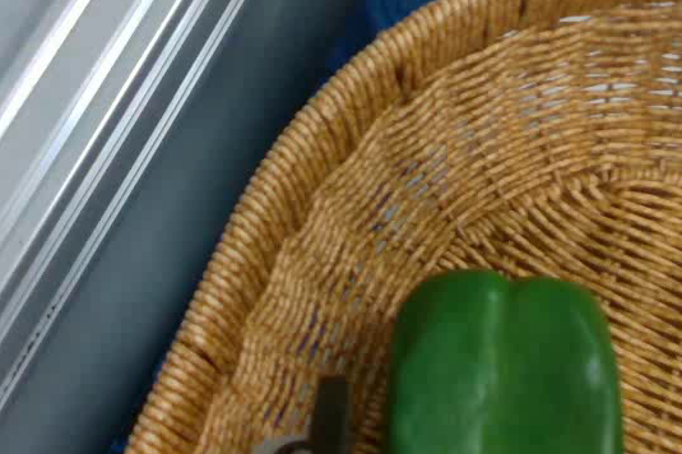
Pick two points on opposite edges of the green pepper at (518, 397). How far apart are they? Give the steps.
True span ≈ 6.1 cm
Endpoints: (386, 397), (621, 397)
Span in the image = 621 - 386 = 235 px
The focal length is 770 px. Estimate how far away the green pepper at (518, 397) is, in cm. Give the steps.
Depth = focal length * true span / span in the image = 770 * 6.1 / 235 = 20.0 cm
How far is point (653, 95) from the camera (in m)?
0.271
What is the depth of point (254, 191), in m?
0.216
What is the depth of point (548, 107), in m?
0.269
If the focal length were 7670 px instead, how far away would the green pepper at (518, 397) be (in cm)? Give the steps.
Depth = focal length * true span / span in the image = 7670 * 6.1 / 235 = 199.1 cm
